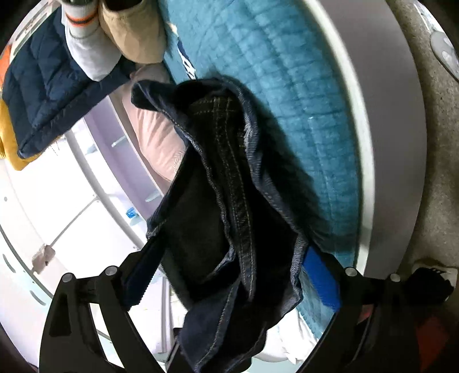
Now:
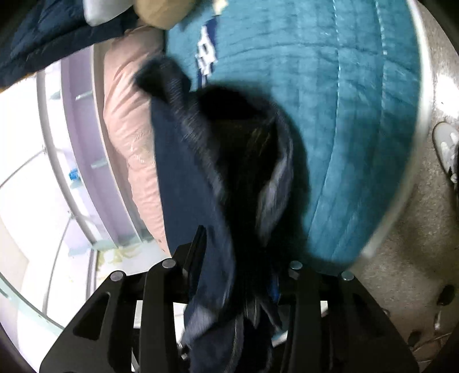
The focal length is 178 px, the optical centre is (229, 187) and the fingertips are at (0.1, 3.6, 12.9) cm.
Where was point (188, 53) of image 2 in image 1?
[183, 73]
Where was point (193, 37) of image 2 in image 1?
[178, 59]
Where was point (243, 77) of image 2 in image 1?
[205, 71]
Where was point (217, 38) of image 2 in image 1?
[186, 53]
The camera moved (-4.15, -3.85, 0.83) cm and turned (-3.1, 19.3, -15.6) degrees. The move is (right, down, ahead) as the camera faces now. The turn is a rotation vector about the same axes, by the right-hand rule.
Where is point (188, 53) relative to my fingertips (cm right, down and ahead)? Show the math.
Match in image 1: (183, 73)
Lens distortion: too large to triangulate
Depth ≈ 21.0 cm
Right of the camera ≈ -6.3 cm
Down from the camera ≈ -20.5 cm
Offset = (right, down, depth) - fingertips = (-6.3, -20.5, 21.0) - (0.1, 3.6, 12.9) = (-6.4, -24.1, 8.1) cm
Between the fingers? no
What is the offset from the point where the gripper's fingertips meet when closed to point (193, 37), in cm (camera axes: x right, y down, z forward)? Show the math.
Match in image 1: (178, 59)
Lens distortion: too large to triangulate
Depth ≈ 17.2 cm
Right of the camera ≈ -4.9 cm
Down from the camera ≈ -20.2 cm
Offset = (right, down, depth) - fingertips = (-4.9, -20.2, 17.2) - (0.1, 3.6, 12.9) = (-5.0, -23.8, 4.3) cm
Between the fingers? no
